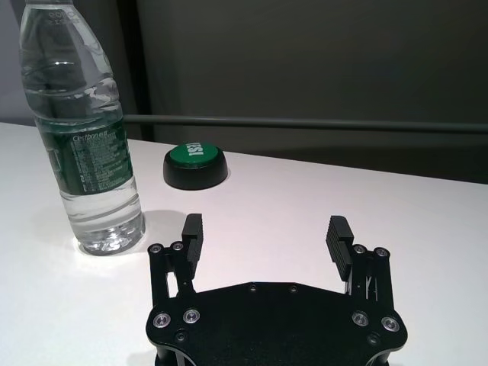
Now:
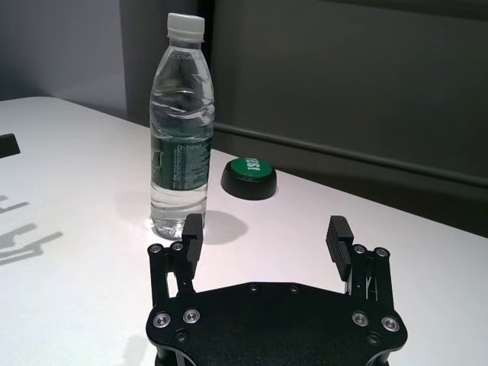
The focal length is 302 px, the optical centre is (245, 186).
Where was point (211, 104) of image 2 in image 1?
[108, 77]
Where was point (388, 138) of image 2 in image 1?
[343, 101]
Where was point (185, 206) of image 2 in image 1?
[110, 210]
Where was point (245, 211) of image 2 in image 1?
[196, 204]
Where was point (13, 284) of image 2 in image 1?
out of view
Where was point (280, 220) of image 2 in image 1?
[236, 206]
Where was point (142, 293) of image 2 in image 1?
[66, 331]
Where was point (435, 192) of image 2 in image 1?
[398, 147]
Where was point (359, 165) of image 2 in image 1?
[319, 134]
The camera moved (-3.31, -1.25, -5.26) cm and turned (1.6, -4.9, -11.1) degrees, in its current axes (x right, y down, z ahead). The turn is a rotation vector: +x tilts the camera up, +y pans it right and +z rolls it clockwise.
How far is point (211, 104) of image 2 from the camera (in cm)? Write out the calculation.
Same point in image 1: (108, 77)
Lens distortion: small
With the camera's turn undone = (108, 77) rotated by (-1.6, 4.9, 11.1) degrees = (161, 69)
Shift in x = 161 - 211 = -50 px
Pixels from centre = 161 - 245 = -84 px
Depth = (focal length * move right - pixels from centre * move ahead) / shift = (302 * (-3.31) - (-84) * (-5.26)) / (-50) = (-999.62 - 441.84) / (-50) = -1441.46 / (-50) = 28.8 cm
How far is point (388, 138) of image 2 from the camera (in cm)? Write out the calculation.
Same point in image 1: (343, 101)
Lens distortion: small
With the camera's turn undone = (343, 101) rotated by (-1.6, 4.9, 11.1) degrees = (386, 131)
Shift in y = 131 - 138 = -7 px, too small to triangulate
Depth by eye ~ 90.2 cm
